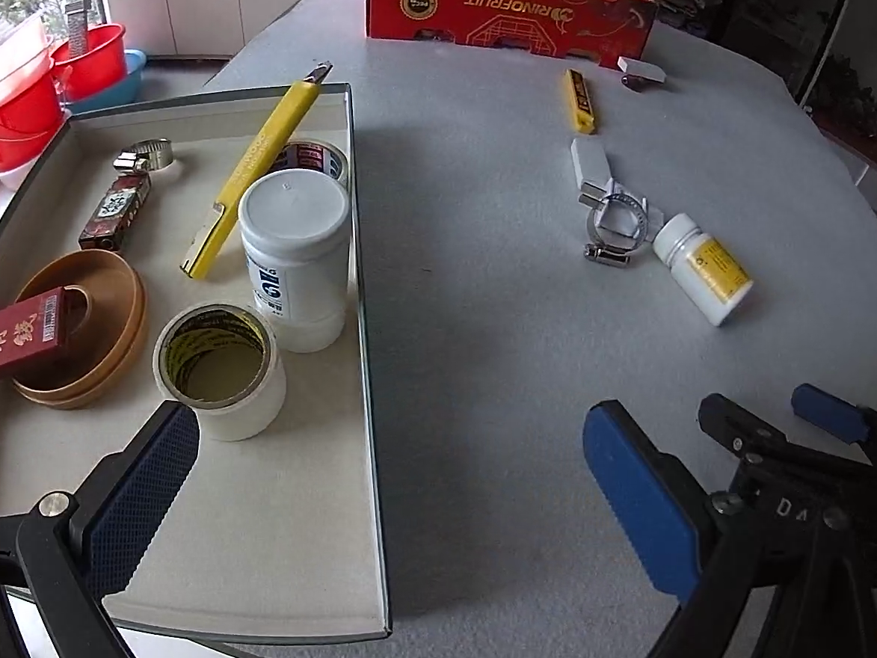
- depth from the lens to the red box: 15.2 cm
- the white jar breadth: 3.6 cm
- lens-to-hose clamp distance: 24.4 cm
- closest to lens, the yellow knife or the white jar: the white jar
